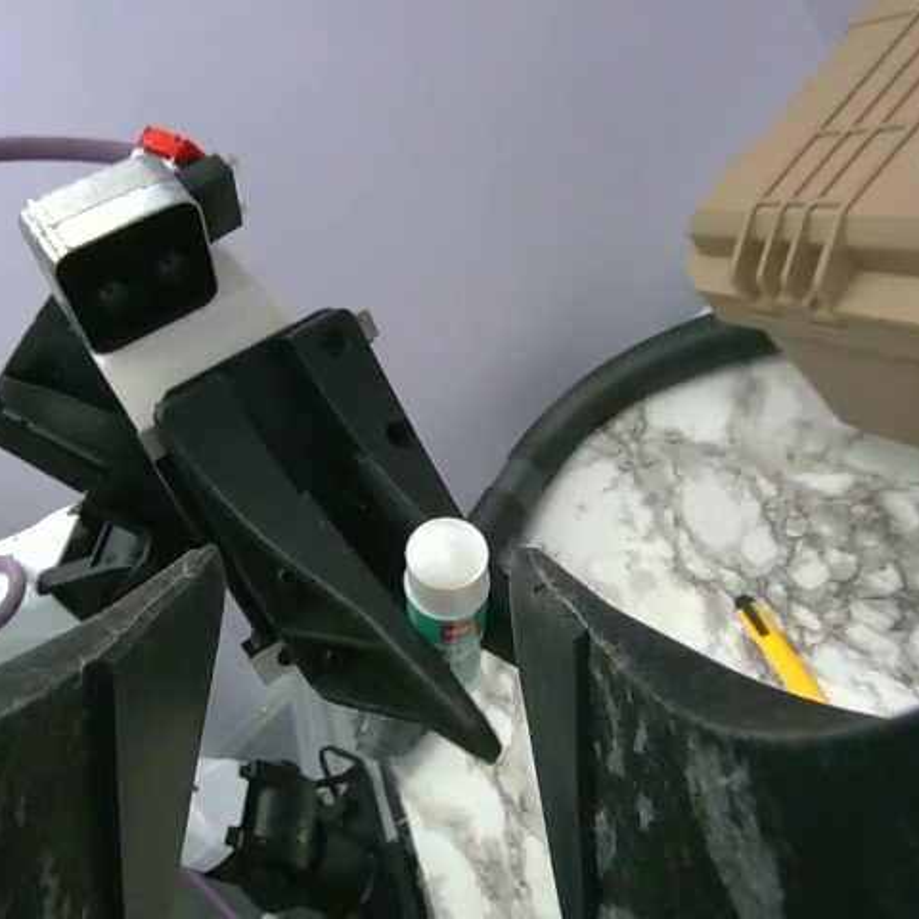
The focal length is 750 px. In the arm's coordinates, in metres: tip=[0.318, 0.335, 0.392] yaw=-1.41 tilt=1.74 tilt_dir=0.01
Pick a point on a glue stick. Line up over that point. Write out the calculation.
Glue stick: pixel (447, 579)
Spot straight below the gripper: (426, 610)
Gap right in the picture: about 0.007 m
Gap up in the picture: about 0.004 m
Picture right, in the arm's axes = (cos(yaw), sin(yaw)) = (cos(-1.41), sin(-1.41)) = (0.160, -0.987)
Picture up, in the arm's axes = (-sin(yaw), cos(yaw)) = (0.987, 0.160)
Move = gap right * picture right + gap up * picture up = 0.007 * (0.160, -0.987) + 0.004 * (0.987, 0.160) = (0.005, -0.006) m
Goal = tip + move = (0.318, 0.335) + (0.005, -0.006) = (0.323, 0.329) m
Distance to move = sqrt(0.005^2 + (-0.006)^2) = 0.008 m
Lined up already (within 0.02 m)? 0.008 < 0.02, so yes
